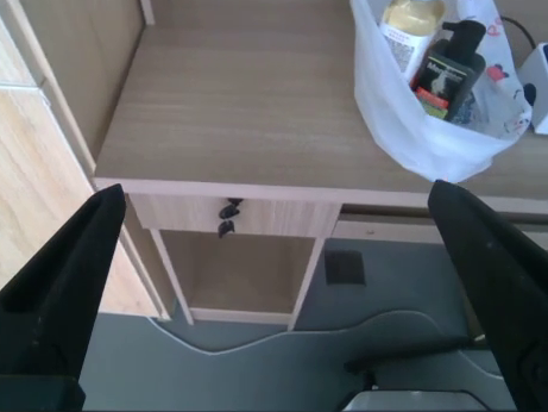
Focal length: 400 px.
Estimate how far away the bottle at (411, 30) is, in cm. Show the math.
Actual size ≈ 5.8 cm
Opposite edges: (383, 16), (430, 40)
Size in the image = sqrt((430 - 383)^2 + (40 - 16)^2) = 53 px
Distance from the camera = focal length * actual size / size in the image = 400 * 5.8 / 53 = 43.8 cm
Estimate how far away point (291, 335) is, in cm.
107.5
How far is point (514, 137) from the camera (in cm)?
43.8
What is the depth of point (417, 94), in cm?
50.1
